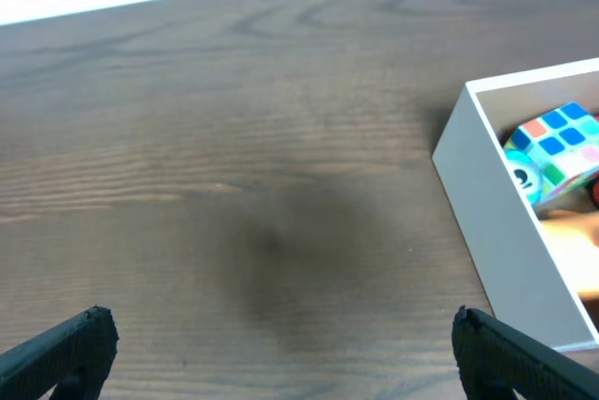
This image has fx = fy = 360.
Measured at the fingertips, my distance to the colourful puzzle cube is 30.4 centimetres.
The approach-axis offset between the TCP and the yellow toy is 13.2 centimetres.
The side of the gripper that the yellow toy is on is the right.
